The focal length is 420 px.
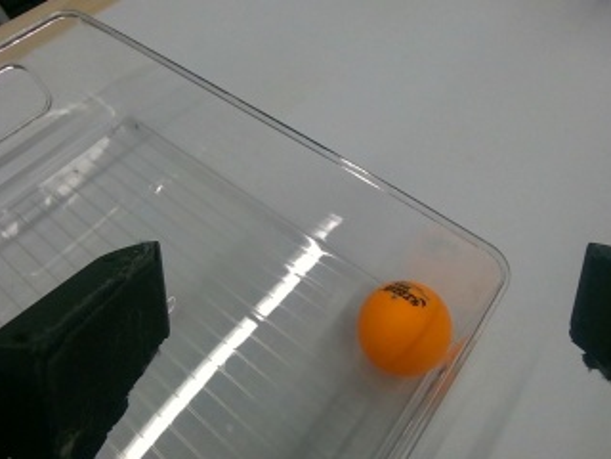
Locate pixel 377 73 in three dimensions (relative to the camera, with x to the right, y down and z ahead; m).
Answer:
(0.054, -0.117, 0.309)

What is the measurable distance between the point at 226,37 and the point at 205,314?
9.51 inches

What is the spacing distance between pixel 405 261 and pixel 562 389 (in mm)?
96

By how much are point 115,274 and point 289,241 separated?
0.165m

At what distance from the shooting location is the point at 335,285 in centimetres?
22.1

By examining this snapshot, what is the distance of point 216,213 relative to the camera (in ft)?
0.824

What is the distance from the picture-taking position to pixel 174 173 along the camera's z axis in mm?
271

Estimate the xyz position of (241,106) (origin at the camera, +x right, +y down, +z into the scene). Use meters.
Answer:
(-0.044, -0.087, 0.294)

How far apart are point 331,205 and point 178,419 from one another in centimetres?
13.8

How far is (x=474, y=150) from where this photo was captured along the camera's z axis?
26.3 centimetres

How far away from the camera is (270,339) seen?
0.210 m

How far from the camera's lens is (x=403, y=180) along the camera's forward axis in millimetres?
256

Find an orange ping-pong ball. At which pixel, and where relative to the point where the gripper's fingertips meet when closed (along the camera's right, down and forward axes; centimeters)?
(405, 326), offset (2.3, 3.1, 5.0)

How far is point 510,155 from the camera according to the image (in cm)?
25.8

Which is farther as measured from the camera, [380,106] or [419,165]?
[380,106]

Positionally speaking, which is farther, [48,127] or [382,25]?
[382,25]

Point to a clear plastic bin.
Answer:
[71, 180]

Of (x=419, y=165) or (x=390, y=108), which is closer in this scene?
(x=419, y=165)

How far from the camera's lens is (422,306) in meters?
0.164
